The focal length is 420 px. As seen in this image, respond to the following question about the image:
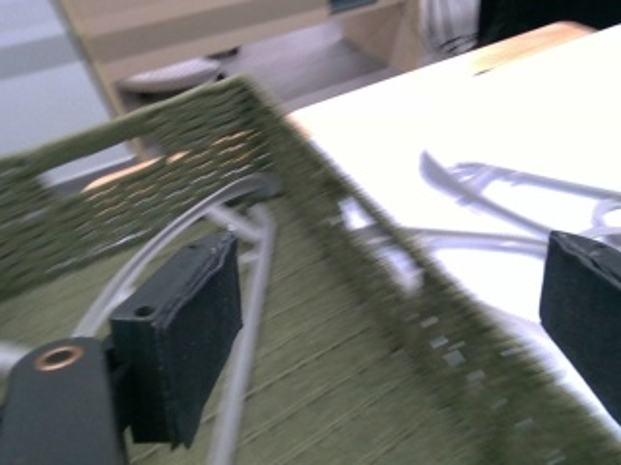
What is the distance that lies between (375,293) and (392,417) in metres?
0.08

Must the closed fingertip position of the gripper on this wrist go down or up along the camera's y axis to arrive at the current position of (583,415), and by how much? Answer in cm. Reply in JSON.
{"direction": "down", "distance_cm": 5.6}

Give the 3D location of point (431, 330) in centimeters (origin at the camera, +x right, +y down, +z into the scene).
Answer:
(6.4, 5.1, 21.6)

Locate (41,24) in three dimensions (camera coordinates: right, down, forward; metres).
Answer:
(-0.689, -0.539, 1.145)

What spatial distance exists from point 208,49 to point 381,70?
0.81 meters

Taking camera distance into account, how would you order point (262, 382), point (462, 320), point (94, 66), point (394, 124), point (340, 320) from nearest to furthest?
1. point (462, 320)
2. point (262, 382)
3. point (340, 320)
4. point (394, 124)
5. point (94, 66)

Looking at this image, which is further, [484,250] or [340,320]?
[484,250]

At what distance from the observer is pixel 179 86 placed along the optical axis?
70.55 inches

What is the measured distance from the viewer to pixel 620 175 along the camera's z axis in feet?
1.24

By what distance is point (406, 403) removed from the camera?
25.6cm

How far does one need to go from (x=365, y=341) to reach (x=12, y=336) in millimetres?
259

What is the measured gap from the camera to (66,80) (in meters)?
1.24

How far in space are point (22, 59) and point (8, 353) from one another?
123.4cm

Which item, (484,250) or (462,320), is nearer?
(462,320)

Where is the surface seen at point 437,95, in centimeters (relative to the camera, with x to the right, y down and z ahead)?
(16.0, -17.1, 51.4)

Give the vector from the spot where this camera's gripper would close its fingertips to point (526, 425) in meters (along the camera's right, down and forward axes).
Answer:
(0.072, 0.074, 0.058)

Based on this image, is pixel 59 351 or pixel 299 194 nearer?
pixel 59 351

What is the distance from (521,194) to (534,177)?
0.03 metres

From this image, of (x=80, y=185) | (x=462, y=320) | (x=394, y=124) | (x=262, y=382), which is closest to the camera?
(x=462, y=320)

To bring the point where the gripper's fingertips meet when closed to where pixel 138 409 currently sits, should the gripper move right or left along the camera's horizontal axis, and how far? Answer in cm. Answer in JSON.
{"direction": "left", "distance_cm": 4.8}

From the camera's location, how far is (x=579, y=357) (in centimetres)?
8.2

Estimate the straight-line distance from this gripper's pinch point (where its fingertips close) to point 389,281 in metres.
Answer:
0.14

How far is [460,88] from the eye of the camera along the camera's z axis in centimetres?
52.3

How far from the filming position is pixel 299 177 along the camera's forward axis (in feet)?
1.04

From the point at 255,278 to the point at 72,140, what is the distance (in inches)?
6.33

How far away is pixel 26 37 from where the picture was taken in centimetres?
114.7

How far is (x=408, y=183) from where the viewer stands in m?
0.41
